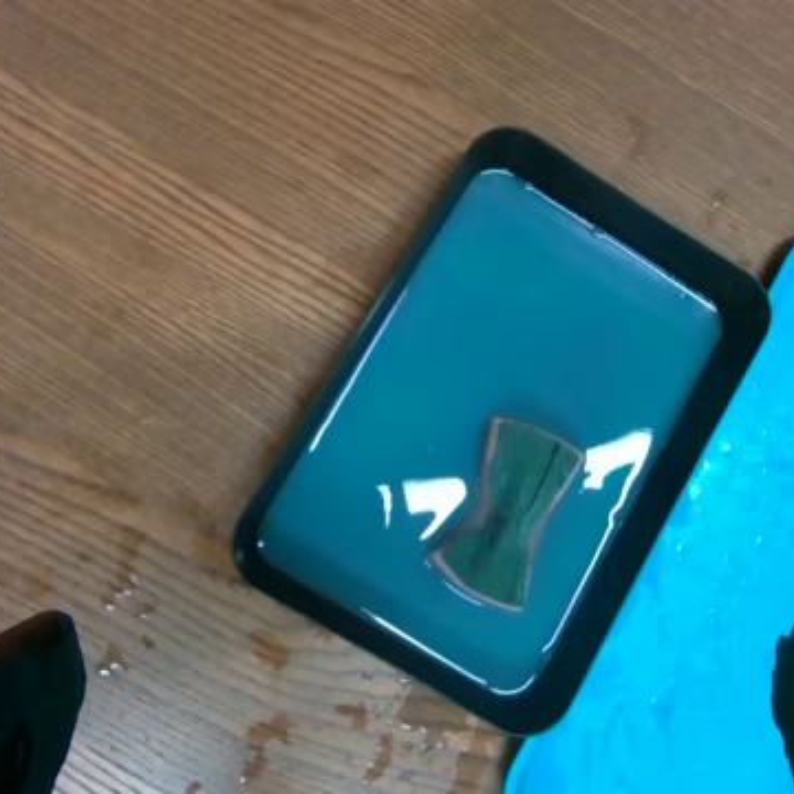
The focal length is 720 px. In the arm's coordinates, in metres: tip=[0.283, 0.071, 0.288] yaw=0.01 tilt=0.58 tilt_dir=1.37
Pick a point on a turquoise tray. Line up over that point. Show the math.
Turquoise tray: pixel (664, 728)
Going straight down, the gripper lands at: (353, 518)
Gap right in the image ≈ 0.174 m
Gap up in the image ≈ -0.115 m
Image right, in the arm's axes = (cos(yaw), sin(yaw)) = (cos(0.01), sin(0.01)) = (1.000, 0.010)
Image up, in the arm's axes = (-sin(yaw), cos(yaw)) = (-0.010, 1.000)
Move = gap right × image right + gap up × image up = 0.174 × (1.000, 0.010) + (-0.115) × (-0.010, 1.000) = (0.175, -0.113) m
Target = tip + move = (0.283, 0.071) + (0.175, -0.113) = (0.458, -0.042) m
Length of the move = √(0.175² + (-0.113)²) = 0.208 m
Already lined up (within 0.02 m)? 0.208 ≥ 0.02, so no
